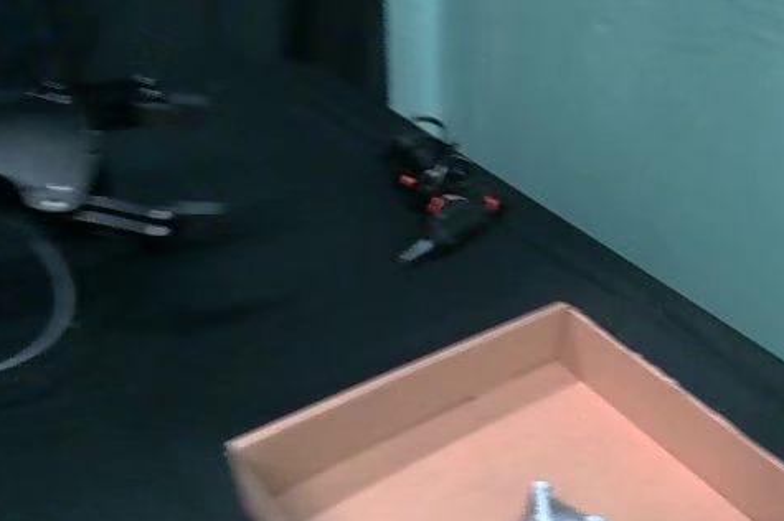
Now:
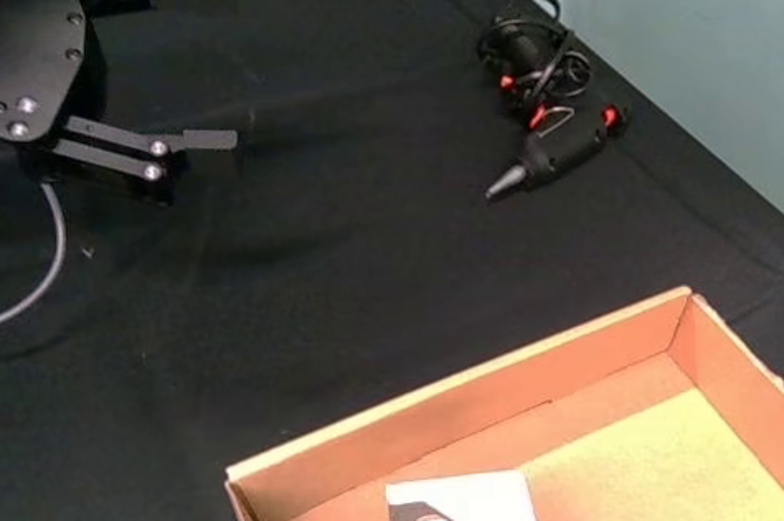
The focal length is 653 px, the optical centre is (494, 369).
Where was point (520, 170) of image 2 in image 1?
[428, 243]
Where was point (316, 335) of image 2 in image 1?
[278, 369]
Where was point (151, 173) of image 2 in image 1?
[161, 232]
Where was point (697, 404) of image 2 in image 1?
[583, 392]
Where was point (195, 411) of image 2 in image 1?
[185, 429]
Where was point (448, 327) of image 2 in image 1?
[384, 355]
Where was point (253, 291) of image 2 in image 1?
[220, 341]
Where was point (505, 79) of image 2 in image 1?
[407, 179]
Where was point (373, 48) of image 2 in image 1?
[295, 165]
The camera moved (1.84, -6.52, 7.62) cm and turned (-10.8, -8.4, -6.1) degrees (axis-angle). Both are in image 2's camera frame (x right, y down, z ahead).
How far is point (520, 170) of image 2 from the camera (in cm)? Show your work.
Same point in image 1: (428, 243)
Lens distortion: small
Corrected for the turn = (428, 243) rotated by (10.8, 8.4, 6.1) degrees = (544, 108)
Parallax in y = 108 - 170 = -62 px
Pixels from centre = 108 - 369 = -261 px
Depth = (focal length * move down - pixels from centre * move ahead) / parallax = (653 * (-6.52) - (-261) * 7.62) / (-62) = (-4257.56 - (-1988.82)) / (-62) = -2268.74 / (-62) = 36.6 cm
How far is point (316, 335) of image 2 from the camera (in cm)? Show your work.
Same point in image 1: (278, 369)
Lens distortion: small
Corrected for the turn = (278, 369) rotated by (10.8, 8.4, 6.1) degrees = (384, 229)
Parallax in y = 229 - 335 = -106 px
Pixels from centre = 229 - 369 = -140 px
Depth = (focal length * move down - pixels from centre * move ahead) / parallax = (653 * (-6.52) - (-140) * 7.62) / (-106) = (-4257.56 - (-1066.8)) / (-106) = -3190.76 / (-106) = 30.1 cm
